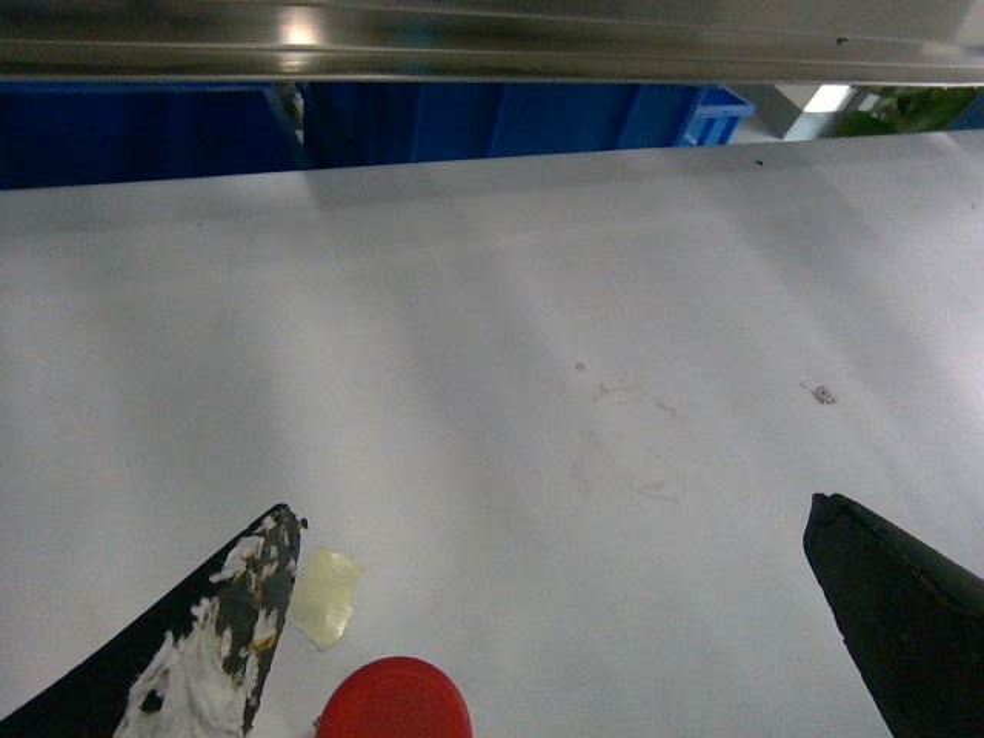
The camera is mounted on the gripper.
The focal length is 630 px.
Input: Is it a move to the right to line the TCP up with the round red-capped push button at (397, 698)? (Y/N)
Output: N.
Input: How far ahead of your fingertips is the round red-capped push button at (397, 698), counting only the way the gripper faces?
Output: 1.5 centimeters.
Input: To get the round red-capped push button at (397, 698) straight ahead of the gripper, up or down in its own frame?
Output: Down.
